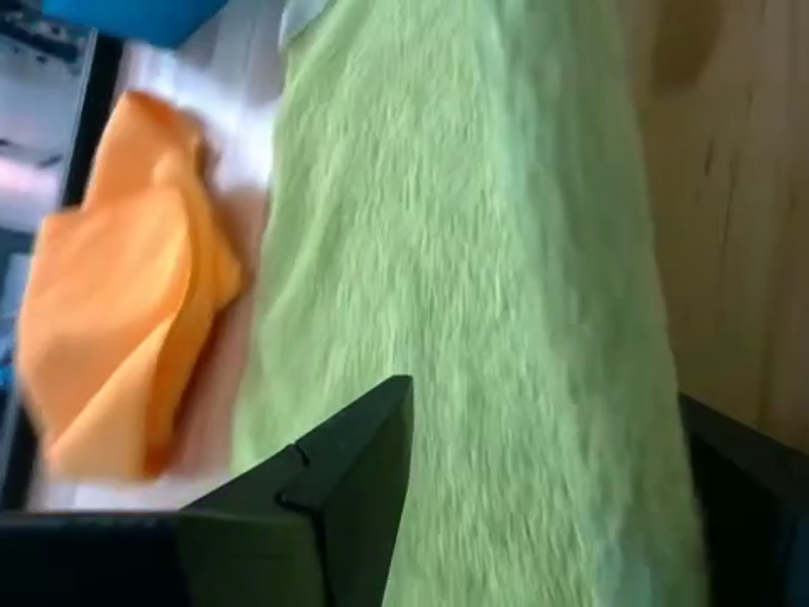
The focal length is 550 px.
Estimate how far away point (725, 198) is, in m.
0.12
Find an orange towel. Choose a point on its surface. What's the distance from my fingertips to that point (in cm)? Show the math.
Where the fingertips would meet: pixel (528, 403), depth ~ 11.0 cm
Orange towel: pixel (120, 321), depth ~ 25.7 cm
Ahead = object depth - fingertip depth = 25.7 - 11.0 = 14.7 cm
Right of the fingertips ~ -17.9 cm
Down from the fingertips ~ -1.3 cm
Straight-line distance = sqrt(ahead**2 + right**2 + down**2) = sqrt(14.7**2 + (-17.9)**2 + (-1.3)**2) = 23.2 cm
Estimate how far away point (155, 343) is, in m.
0.24
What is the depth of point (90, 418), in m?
0.25
